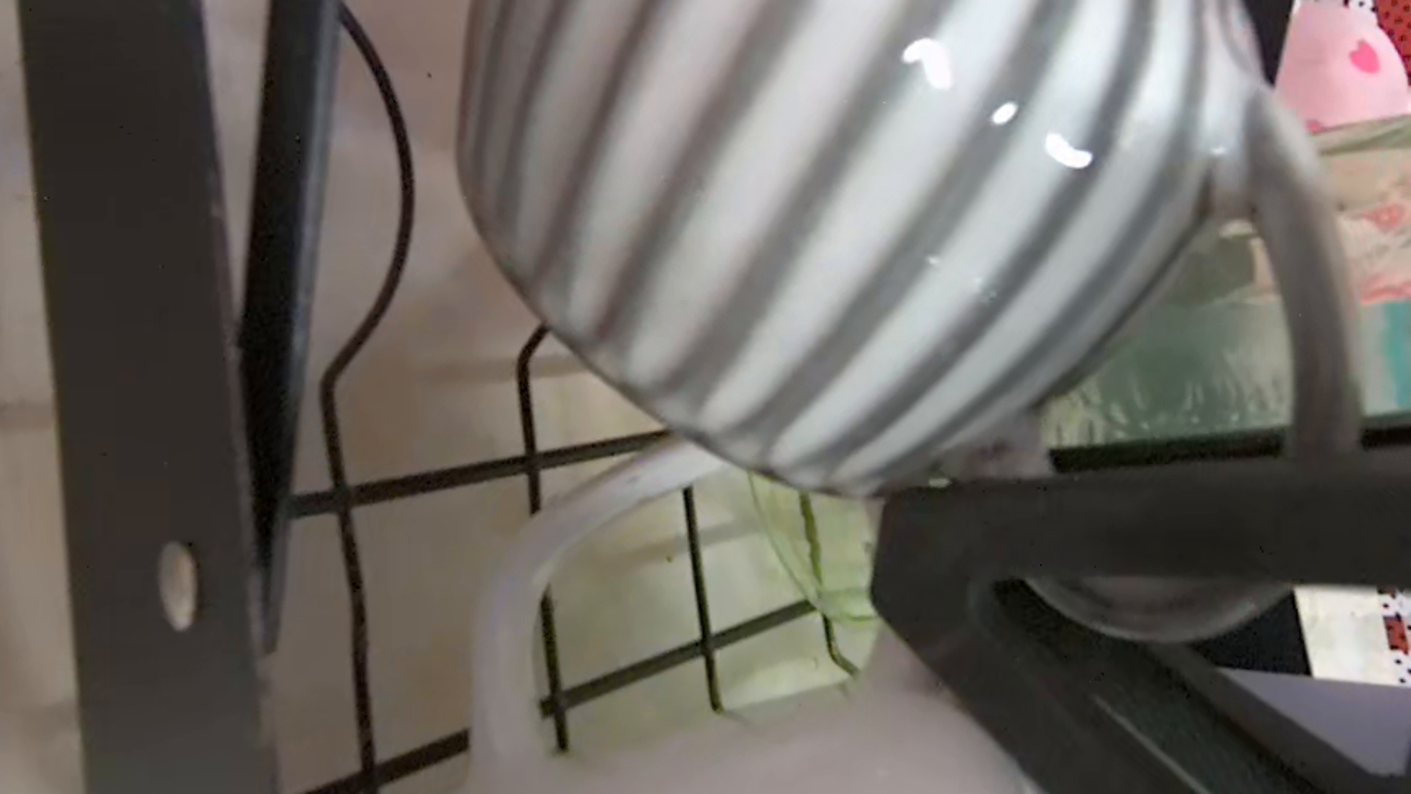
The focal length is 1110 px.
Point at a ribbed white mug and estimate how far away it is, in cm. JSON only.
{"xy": [875, 104], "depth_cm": 10.6}
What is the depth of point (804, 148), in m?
0.108
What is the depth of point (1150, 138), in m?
0.111
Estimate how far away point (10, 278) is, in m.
0.155
